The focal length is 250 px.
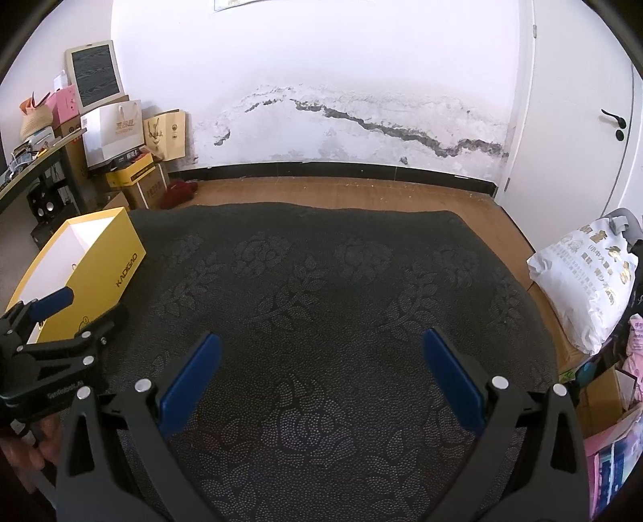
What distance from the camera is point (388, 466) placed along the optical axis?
0.558 ft

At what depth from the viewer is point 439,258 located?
0.380 meters

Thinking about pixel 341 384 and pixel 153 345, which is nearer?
pixel 341 384

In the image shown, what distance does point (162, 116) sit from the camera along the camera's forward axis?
3.708 ft

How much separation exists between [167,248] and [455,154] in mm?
1721

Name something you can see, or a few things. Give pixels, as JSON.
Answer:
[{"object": "white sack", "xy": [586, 276]}]

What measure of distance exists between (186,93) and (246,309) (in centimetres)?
169.2

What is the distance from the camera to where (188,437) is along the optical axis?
0.181 meters

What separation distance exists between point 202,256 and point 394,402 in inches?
14.16

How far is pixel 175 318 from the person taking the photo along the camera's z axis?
29.2 cm

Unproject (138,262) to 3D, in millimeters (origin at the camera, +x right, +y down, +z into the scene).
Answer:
(-340, -2, 361)

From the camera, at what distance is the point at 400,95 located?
46.74 inches

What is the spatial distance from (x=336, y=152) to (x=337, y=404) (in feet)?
5.044

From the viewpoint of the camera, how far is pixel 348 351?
0.268m

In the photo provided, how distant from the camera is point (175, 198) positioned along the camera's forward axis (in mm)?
1381

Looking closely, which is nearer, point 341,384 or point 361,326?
point 341,384

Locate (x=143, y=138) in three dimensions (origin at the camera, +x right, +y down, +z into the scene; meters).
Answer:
(-1.274, -0.883, 1.224)

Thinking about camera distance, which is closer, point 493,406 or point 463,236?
point 493,406
